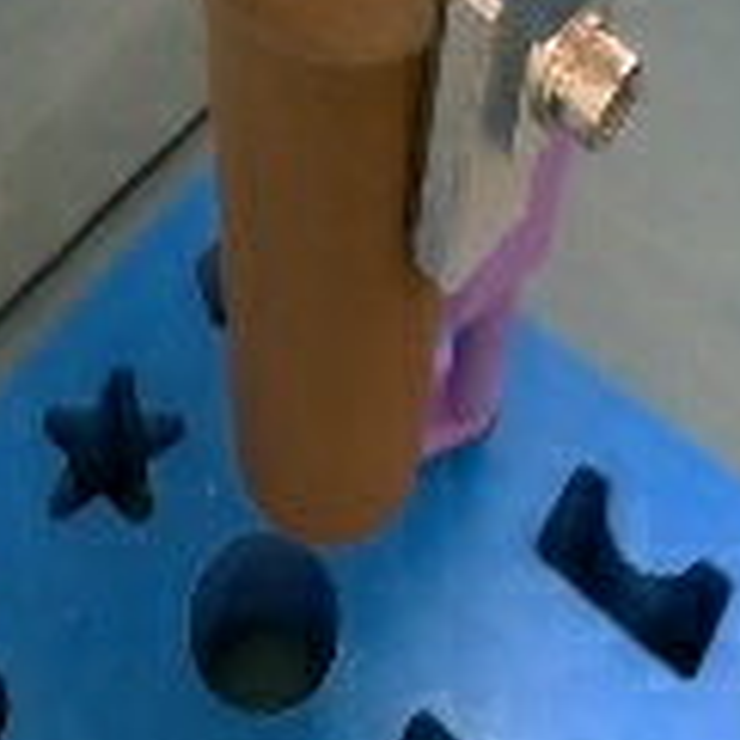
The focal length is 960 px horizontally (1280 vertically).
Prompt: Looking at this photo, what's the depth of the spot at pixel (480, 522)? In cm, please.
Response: 29.0 centimeters.

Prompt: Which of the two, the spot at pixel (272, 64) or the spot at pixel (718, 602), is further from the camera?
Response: The spot at pixel (718, 602).

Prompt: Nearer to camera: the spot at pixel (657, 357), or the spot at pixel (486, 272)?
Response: The spot at pixel (486, 272).

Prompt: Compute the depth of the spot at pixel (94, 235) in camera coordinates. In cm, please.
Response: 40.2 centimeters.

